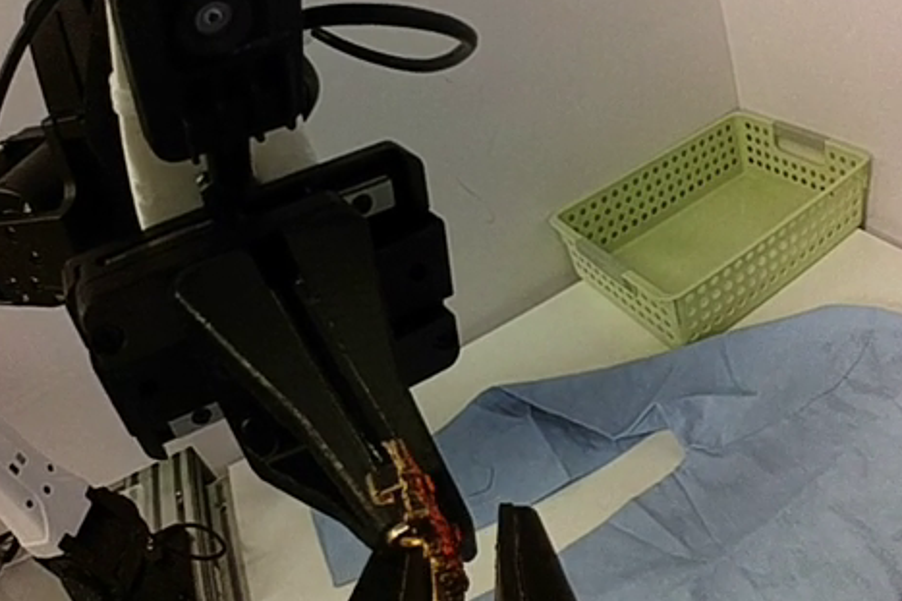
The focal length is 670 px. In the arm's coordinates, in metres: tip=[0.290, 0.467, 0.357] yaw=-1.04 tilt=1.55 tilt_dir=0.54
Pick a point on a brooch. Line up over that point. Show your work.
Brooch: pixel (454, 584)
Where the gripper would land: (460, 560)
Error right in the image: about -0.002 m
Error up in the image: about -0.002 m
Image right, in the arm's axes = (cos(yaw), sin(yaw)) = (cos(-1.04), sin(-1.04)) = (0.506, -0.862)
Image up, in the arm's axes = (-sin(yaw), cos(yaw)) = (0.862, 0.506)
Move = error right * image right + error up * image up = -0.002 * (0.506, -0.862) + (-0.002) * (0.862, 0.506) = (-0.003, 0.001) m
Goal = tip + move = (0.290, 0.467) + (-0.003, 0.001) = (0.287, 0.468) m
Distance to move = sqrt((-0.003)^2 + 0.001^2) = 0.003 m
Lined up already (within 0.02 m)? 0.003 < 0.02, so yes
